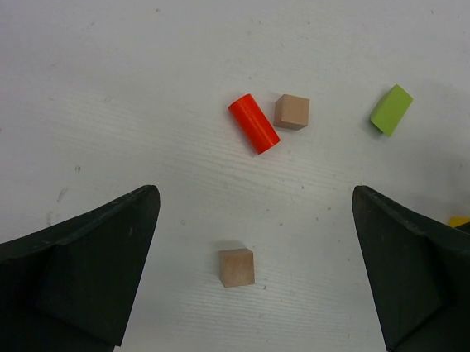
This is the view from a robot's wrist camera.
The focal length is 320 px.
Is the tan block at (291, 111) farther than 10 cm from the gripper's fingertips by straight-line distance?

Yes.

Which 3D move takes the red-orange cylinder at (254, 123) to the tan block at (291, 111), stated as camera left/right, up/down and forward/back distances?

3.2 cm right, 1.1 cm up, 0.9 cm forward.

